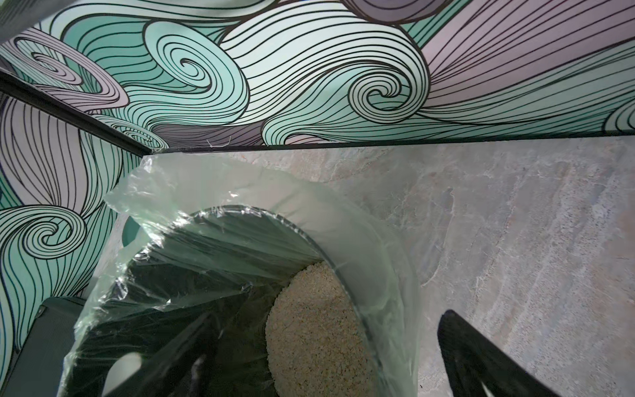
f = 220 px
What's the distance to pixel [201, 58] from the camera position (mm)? 335 millimeters, roughly.
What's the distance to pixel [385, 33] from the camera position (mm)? 252 millimeters, roughly.
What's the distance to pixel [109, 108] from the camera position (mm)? 514 millimeters, roughly.
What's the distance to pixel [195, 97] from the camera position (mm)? 422 millimeters, roughly.
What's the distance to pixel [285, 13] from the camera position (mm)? 255 millimeters, roughly.
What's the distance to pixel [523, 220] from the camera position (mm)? 285 millimeters, roughly.
